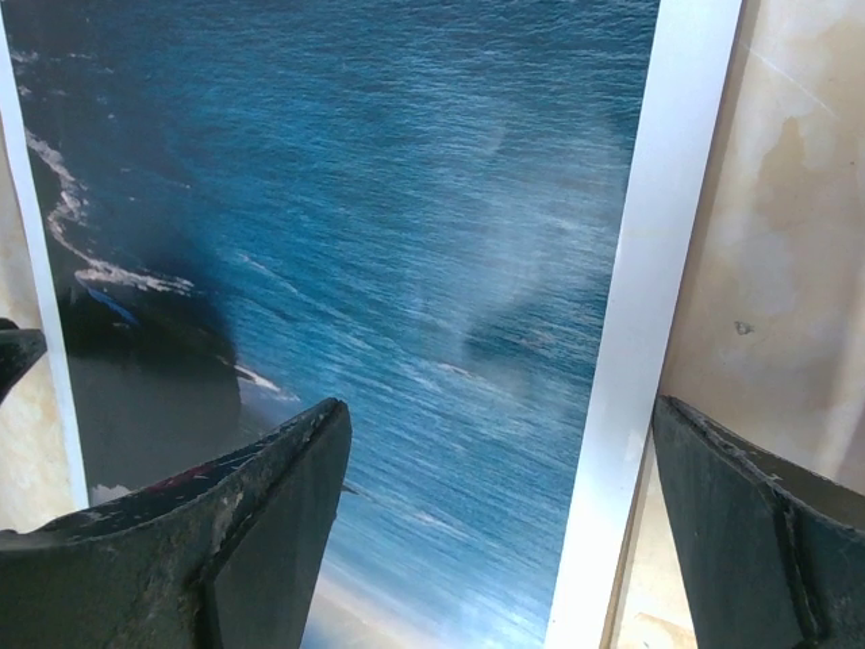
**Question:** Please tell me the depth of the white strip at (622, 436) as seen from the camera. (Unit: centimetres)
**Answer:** It's 15.4 cm away.

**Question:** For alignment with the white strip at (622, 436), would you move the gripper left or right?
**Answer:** From what I can see, right.

